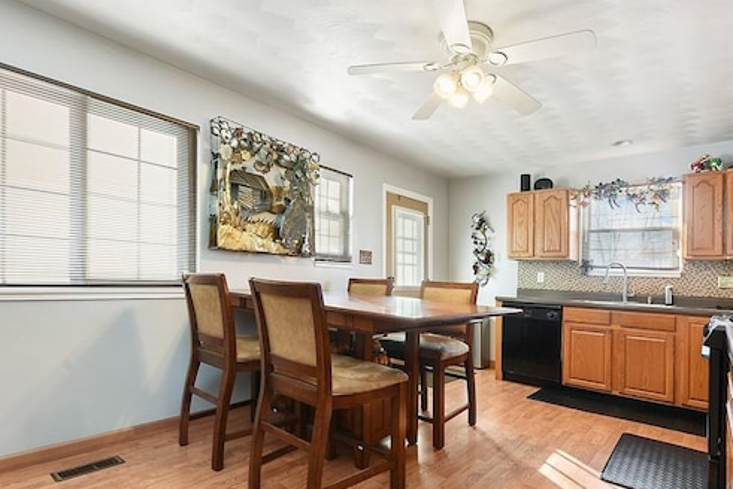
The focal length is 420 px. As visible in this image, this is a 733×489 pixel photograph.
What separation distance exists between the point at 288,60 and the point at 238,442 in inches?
93.5

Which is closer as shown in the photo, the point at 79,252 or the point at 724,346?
the point at 724,346

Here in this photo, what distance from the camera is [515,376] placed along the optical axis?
407 centimetres

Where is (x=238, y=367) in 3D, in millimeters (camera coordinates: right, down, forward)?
(-700, 683, 2346)

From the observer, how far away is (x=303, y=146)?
3.73 meters

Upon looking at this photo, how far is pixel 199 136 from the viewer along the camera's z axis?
119 inches

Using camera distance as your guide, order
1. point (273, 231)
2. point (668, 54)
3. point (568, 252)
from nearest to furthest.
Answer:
1. point (668, 54)
2. point (273, 231)
3. point (568, 252)

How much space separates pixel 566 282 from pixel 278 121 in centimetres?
338

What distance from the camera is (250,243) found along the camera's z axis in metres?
3.22

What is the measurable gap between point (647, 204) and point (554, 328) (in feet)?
5.27

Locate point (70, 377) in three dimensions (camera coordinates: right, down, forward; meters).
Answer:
(-1.61, 0.74, 2.40)

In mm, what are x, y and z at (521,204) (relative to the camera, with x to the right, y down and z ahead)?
(1719, -429, 4577)

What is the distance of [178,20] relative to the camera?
2.33 meters

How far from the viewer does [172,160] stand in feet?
9.67

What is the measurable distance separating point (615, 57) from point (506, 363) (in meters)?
2.87

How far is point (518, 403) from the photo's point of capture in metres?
3.39

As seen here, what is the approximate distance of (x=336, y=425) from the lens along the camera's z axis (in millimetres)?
2486

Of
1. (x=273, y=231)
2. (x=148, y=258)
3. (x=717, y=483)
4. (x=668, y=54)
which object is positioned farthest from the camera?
(x=273, y=231)

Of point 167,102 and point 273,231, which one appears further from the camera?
point 273,231

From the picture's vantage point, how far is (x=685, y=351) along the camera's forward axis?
10.2 feet

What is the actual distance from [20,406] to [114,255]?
89 cm

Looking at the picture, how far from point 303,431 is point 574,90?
2862 millimetres

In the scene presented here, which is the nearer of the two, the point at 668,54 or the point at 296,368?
the point at 296,368
